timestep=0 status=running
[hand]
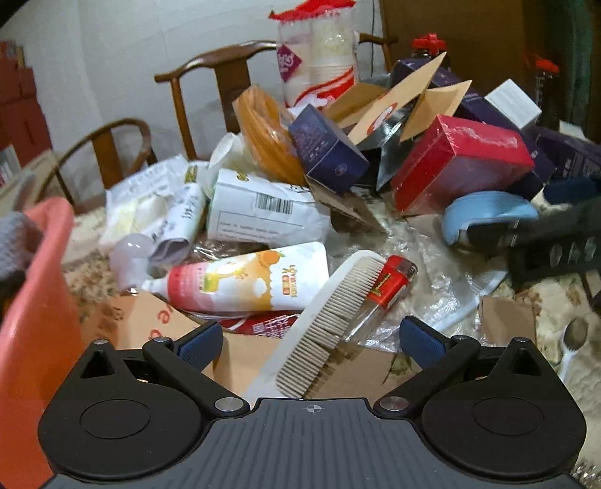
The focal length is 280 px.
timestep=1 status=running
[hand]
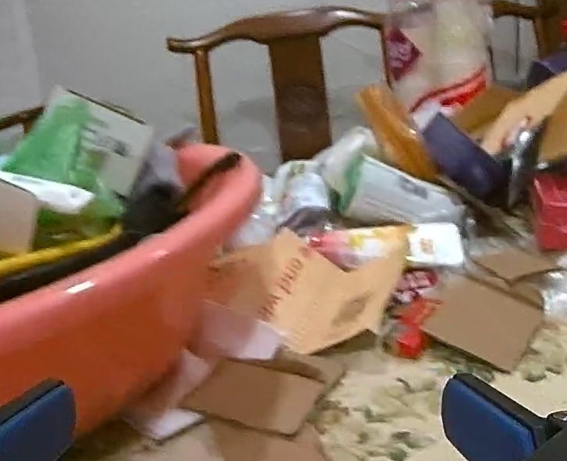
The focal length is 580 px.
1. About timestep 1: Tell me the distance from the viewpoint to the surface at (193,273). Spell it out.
Two hundred seventy millimetres.
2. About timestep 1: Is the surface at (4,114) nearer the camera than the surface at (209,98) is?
Nope.
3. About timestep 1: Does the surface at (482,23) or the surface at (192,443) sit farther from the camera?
The surface at (482,23).
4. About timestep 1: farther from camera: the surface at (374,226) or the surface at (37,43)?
The surface at (37,43).
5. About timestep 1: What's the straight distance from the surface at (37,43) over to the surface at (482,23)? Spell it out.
One thousand three hundred forty-two millimetres.
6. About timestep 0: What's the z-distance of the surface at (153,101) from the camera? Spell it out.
One thousand eight millimetres.
